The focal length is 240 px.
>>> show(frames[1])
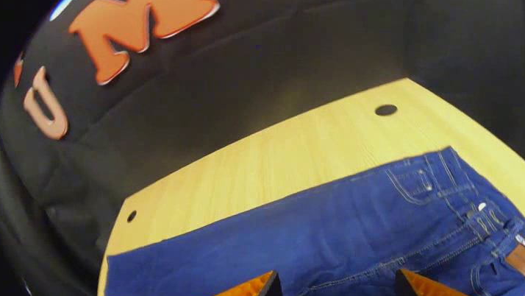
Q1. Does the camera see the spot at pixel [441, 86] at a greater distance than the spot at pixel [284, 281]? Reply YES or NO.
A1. YES

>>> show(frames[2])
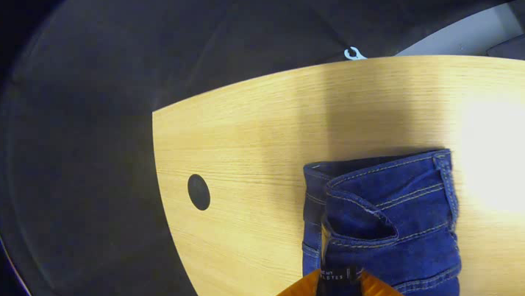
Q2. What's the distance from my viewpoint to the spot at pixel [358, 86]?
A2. 0.181 metres

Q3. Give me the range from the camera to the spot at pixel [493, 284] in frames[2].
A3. 0.097 metres

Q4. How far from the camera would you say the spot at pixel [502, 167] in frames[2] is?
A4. 0.105 metres

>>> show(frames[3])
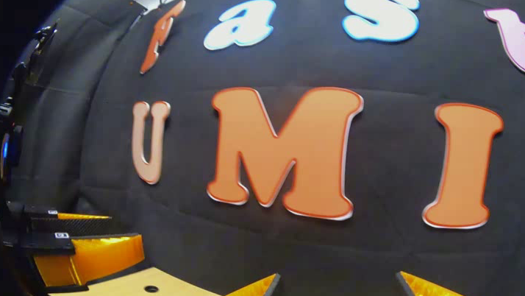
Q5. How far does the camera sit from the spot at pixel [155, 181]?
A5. 0.755 metres

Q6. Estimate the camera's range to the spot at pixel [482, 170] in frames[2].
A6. 0.117 metres

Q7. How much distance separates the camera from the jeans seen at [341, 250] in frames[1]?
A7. 0.274 metres

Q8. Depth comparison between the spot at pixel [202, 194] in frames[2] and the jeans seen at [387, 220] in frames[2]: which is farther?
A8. the spot at pixel [202, 194] in frames[2]

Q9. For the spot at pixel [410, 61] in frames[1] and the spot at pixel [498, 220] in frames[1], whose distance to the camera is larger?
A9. the spot at pixel [410, 61] in frames[1]

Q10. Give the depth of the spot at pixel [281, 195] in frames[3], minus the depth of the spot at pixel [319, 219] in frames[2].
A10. 0.319 metres

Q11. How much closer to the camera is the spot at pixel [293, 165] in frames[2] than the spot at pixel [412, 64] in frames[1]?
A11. 0.324 metres

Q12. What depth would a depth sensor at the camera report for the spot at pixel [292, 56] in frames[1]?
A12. 0.545 metres

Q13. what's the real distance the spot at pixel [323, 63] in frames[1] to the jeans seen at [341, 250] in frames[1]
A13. 0.497 metres

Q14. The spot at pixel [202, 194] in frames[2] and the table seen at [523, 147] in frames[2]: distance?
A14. 0.376 metres

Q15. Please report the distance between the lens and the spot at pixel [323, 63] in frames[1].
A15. 0.560 metres

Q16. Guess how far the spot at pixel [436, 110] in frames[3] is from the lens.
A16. 0.385 metres

